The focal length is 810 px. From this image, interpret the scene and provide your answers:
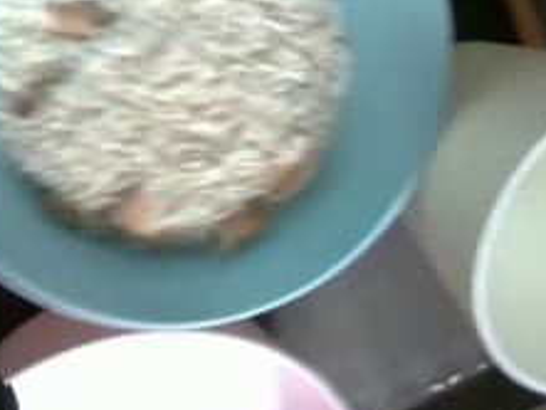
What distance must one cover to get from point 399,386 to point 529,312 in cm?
9.9

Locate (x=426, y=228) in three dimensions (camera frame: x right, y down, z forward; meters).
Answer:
(0.036, 0.005, 0.190)

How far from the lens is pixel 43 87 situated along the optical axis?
0.191 m

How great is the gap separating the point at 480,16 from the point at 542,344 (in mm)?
100

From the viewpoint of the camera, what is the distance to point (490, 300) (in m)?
0.181

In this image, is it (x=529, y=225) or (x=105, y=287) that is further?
(x=529, y=225)

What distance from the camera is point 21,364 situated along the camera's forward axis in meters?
0.189

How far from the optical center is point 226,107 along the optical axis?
20.0 centimetres

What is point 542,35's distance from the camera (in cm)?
23.9

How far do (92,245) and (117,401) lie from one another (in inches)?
2.28

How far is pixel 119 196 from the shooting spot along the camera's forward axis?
0.654 feet

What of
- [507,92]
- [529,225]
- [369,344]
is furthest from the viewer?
[369,344]

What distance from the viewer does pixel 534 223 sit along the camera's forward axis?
0.212 metres

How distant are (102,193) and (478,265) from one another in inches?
3.63

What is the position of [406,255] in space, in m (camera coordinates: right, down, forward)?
(0.043, 0.016, 0.259)

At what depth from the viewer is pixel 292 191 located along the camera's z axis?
0.210 metres

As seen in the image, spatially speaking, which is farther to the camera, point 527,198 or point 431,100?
point 527,198

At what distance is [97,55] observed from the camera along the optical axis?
19.1 cm

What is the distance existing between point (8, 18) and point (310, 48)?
0.243 ft

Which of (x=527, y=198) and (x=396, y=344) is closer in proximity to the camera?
(x=527, y=198)

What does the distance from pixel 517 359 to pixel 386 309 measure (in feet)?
0.302

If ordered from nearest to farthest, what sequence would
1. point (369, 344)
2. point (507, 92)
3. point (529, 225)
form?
point (507, 92) → point (529, 225) → point (369, 344)

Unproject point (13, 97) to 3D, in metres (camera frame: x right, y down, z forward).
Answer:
(-0.062, -0.026, 0.191)
